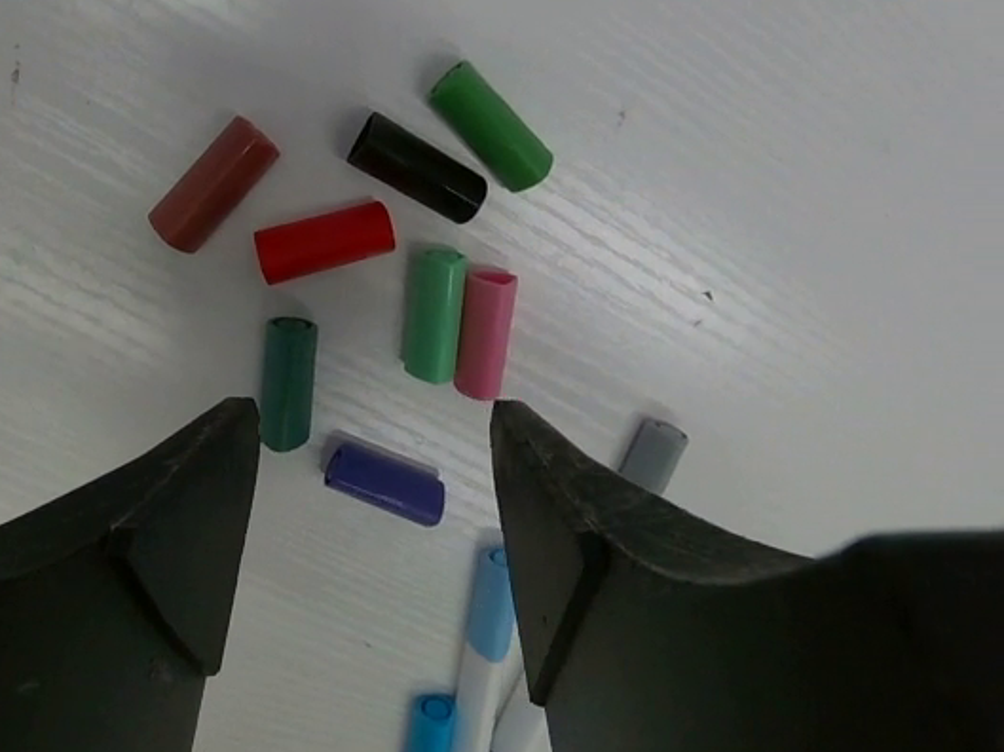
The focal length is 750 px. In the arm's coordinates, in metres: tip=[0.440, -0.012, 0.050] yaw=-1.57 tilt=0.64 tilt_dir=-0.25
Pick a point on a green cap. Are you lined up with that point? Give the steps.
Green cap: pixel (437, 274)
Going straight down, the gripper lands at: (353, 361)
Offset right in the image ≈ 0.019 m
Offset up in the image ≈ 0.022 m
Image right, in the arm's axes = (cos(yaw), sin(yaw)) = (cos(-1.57), sin(-1.57)) = (0.001, -1.000)
Image up, in the arm's axes = (-sin(yaw), cos(yaw)) = (1.000, 0.001)
Move = offset right × image right + offset up × image up = 0.019 × (0.001, -1.000) + 0.022 × (1.000, 0.001) = (0.022, -0.019) m
New position = tip + move = (0.440, -0.012) + (0.022, -0.019) = (0.462, -0.031) m
Distance to move = √(0.022² + (-0.019)²) = 0.029 m
Lined up (within 0.02 m)? 0.029 ≥ 0.02, so no
